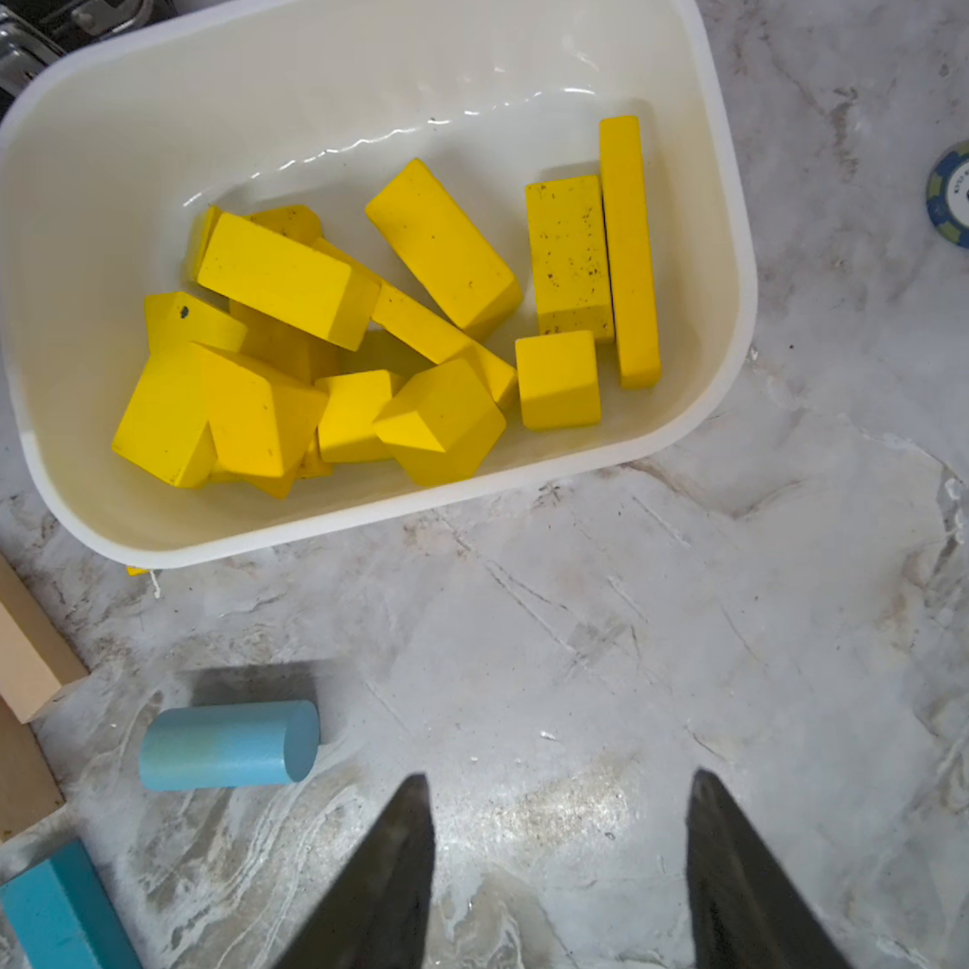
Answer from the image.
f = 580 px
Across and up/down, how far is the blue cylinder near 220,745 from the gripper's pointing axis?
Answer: 13.5 cm to the left / 10.2 cm down
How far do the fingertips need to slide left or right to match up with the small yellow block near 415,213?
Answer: 5.7 cm to the left
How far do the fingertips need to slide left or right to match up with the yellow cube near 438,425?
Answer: 4.3 cm to the left
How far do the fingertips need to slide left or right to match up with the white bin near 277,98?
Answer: 10.9 cm to the left
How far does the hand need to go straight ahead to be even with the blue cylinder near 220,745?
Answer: 9.6 cm
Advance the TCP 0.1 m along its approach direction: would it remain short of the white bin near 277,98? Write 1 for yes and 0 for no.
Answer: 1
